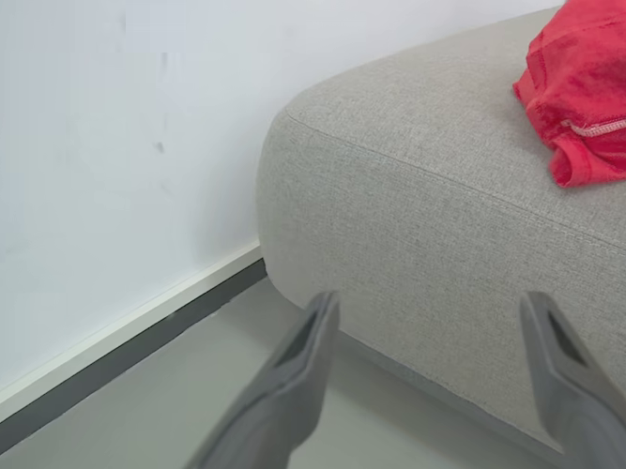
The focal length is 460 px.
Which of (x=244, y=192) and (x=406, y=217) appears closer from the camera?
(x=406, y=217)

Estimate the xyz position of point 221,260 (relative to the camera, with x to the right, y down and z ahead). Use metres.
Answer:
(-0.122, 0.038, 0.688)

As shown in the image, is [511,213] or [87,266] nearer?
[511,213]

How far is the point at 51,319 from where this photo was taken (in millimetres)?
543

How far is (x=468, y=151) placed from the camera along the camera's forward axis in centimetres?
37.9

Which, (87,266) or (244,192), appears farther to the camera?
(244,192)

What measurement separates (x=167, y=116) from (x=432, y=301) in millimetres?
357

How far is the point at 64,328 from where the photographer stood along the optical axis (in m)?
0.558

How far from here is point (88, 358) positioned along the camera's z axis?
1.888 feet

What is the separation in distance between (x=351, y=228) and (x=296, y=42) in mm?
331

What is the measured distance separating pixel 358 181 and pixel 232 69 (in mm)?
264

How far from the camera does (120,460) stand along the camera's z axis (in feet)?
1.701

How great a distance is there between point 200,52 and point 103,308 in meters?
0.308

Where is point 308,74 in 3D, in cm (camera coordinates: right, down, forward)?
(-0.2, -22.2, 68.4)

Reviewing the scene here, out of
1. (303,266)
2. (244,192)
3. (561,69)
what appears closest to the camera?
(561,69)

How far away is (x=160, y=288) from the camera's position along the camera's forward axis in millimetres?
631

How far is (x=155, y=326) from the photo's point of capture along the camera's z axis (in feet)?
2.078

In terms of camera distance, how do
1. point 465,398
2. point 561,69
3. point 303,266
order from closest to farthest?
point 561,69
point 465,398
point 303,266

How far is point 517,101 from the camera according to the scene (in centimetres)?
42.2

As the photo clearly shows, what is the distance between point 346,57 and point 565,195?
1.574ft

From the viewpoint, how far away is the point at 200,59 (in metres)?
0.564

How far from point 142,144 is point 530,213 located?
411 millimetres

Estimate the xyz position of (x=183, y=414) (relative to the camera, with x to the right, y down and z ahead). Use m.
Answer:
(-0.149, 0.210, 0.559)
